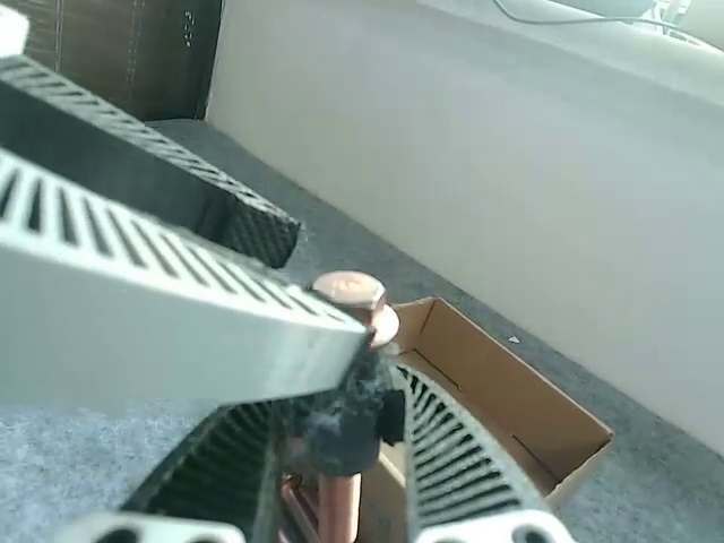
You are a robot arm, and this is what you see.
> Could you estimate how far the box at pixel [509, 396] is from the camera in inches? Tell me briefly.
Roughly 14.1 in.
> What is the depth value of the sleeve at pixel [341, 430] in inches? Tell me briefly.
4.1 in from the camera.
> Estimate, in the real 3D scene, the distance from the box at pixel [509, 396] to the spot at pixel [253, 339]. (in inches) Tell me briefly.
Approximately 12.8 in.
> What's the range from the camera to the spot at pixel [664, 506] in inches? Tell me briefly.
Looks like 13.4 in.
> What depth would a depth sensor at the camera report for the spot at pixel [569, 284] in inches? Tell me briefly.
That's 18.4 in.
